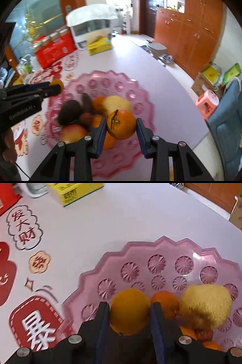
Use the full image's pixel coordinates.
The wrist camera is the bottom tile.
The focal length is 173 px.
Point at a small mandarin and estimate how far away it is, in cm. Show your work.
Position in the image: (166, 302)
Opposite edges: (156, 292), (177, 313)
Apparent span = √((177 − 156)² + (313 − 292)²) = 30 px
Actual span ≈ 4.1 cm
Depth = focal length × actual span / apparent span = 173 × 4.1 / 30 = 23.6 cm
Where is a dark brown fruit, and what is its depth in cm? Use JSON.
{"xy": [128, 357], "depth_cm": 16.5}
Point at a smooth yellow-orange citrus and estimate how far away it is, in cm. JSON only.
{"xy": [130, 311], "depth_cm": 11.8}
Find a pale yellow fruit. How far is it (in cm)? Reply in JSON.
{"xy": [207, 305], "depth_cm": 18.3}
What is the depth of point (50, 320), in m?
0.25
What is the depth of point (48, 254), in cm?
32.7
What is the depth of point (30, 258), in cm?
32.4
